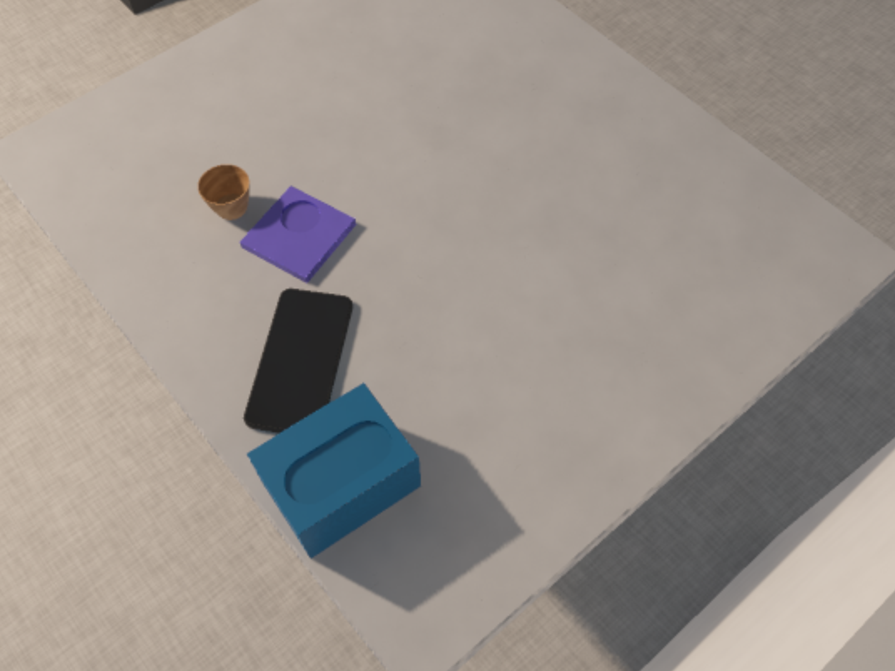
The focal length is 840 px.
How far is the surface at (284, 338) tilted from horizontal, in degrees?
about 0 degrees

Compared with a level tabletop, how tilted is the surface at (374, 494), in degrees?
about 89 degrees

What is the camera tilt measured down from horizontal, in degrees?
about 60 degrees

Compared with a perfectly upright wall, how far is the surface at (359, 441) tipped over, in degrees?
about 90 degrees

